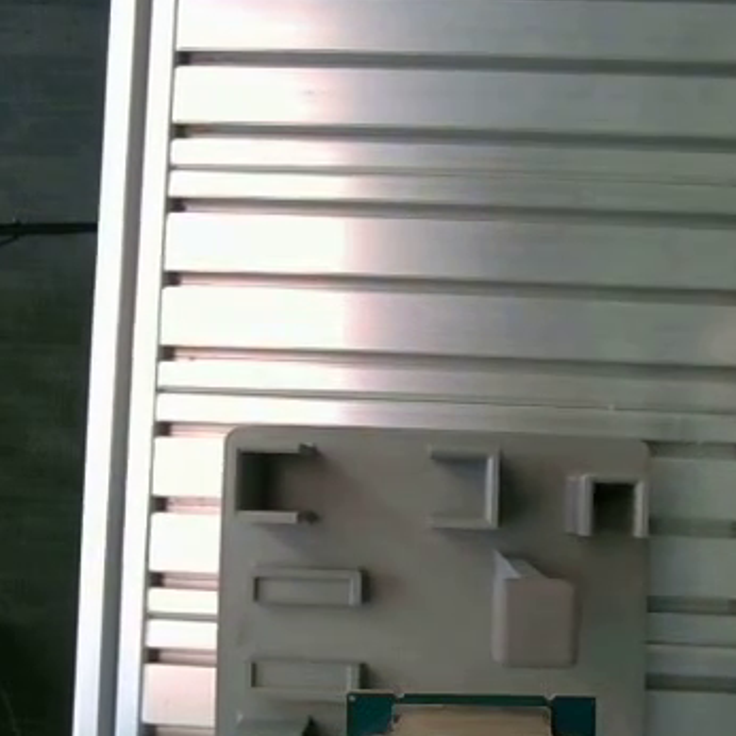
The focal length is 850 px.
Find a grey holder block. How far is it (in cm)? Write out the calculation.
Pixel: (532, 603)
Opposite edges: (534, 569), (534, 666)
Apparent span = 666 - 569 = 97 px
Actual span ≈ 3.3 cm
Depth = focal length * actual span / apparent span = 850 * 3.3 / 97 = 28.9 cm
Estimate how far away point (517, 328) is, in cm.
43.9
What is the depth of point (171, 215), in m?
0.449
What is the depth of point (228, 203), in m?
0.450
